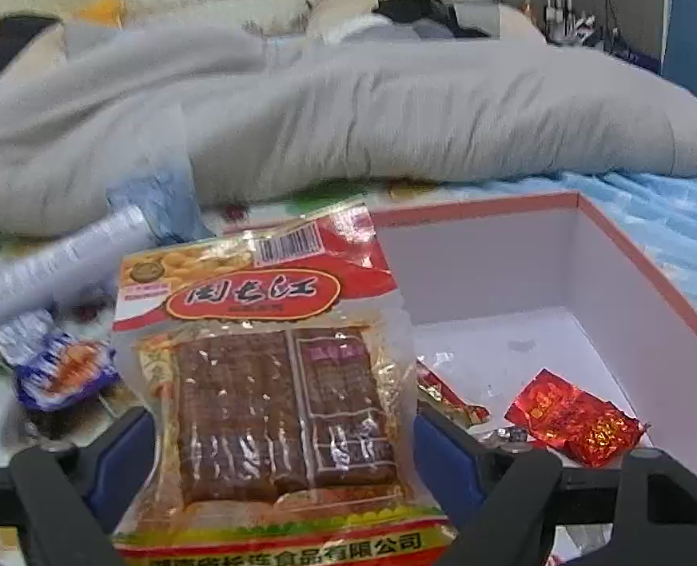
Am I right that the small red foil packet @ (576,424) is closer to the camera than the salmon-pink box @ (696,336), or not? Write 1 for yes and 0 for no. 0
Distance, the small red foil packet @ (576,424) to the salmon-pink box @ (696,336)? Around 114 mm
Between the point at (627,448) and the point at (260,196), what's closest to the camera? The point at (627,448)
how far away is the point at (260,196) from the point at (307,119) Around 117 mm
Work out how far the point at (627,448) is from the point at (580,225). Around 196 mm
I need to know: is the point at (371,8) over 760 mm from the camera? Write 1 for yes and 0 for no. 1
Compare the depth of the point at (97,197) and the point at (395,388); which is closer to the camera? The point at (395,388)
